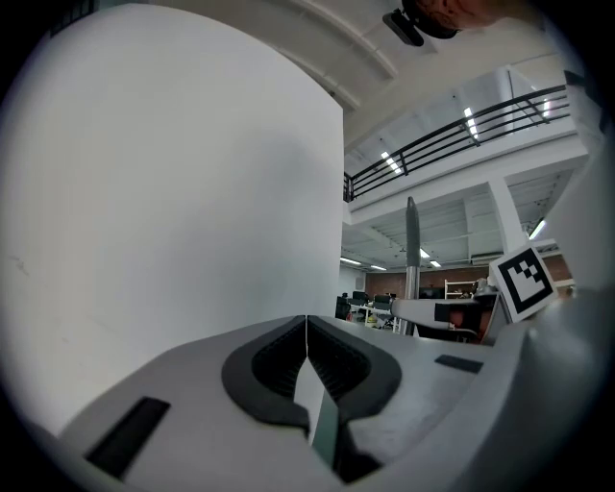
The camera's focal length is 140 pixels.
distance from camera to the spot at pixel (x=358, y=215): 2.61 metres
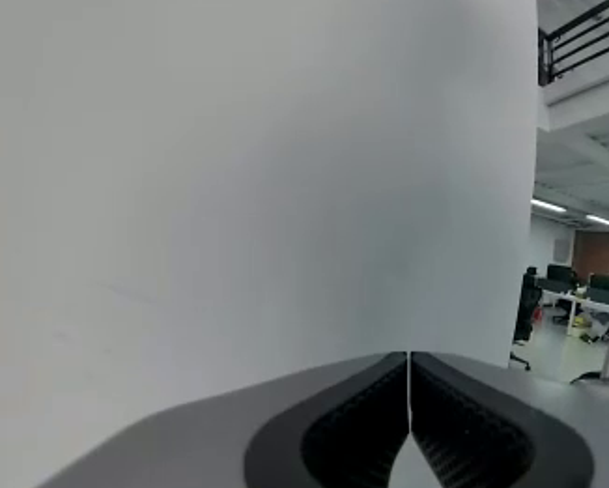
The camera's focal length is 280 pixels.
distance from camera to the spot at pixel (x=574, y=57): 1.64 metres
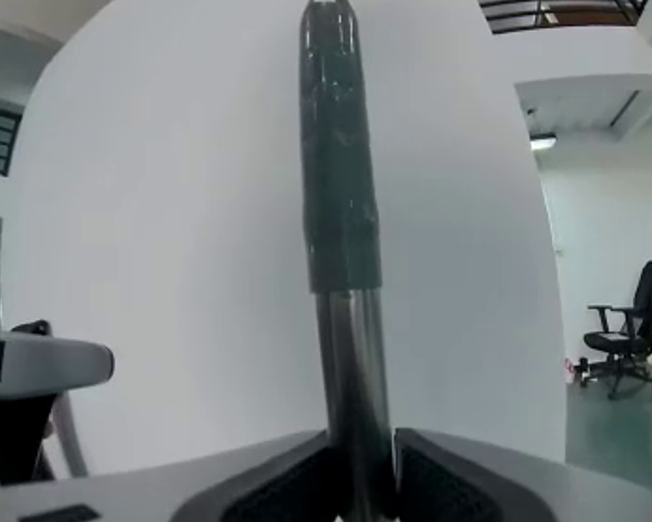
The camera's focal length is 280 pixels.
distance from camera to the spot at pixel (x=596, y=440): 1.11 metres
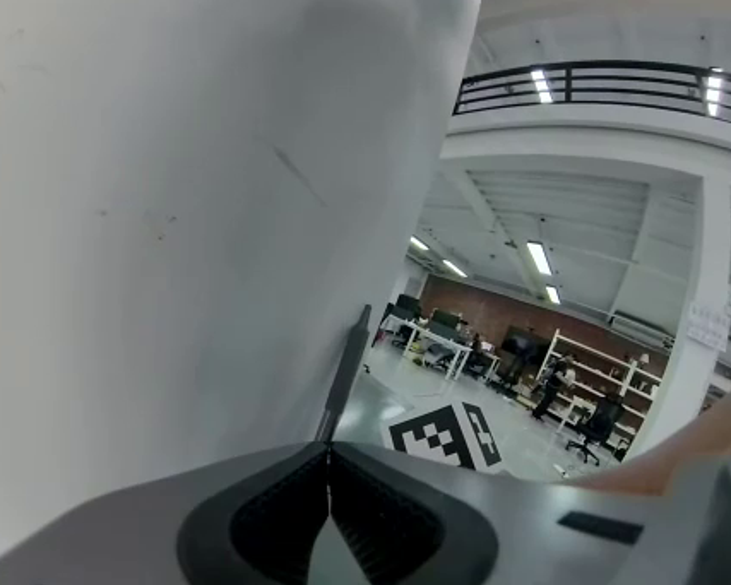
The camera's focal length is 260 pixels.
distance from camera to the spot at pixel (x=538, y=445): 3.20 metres
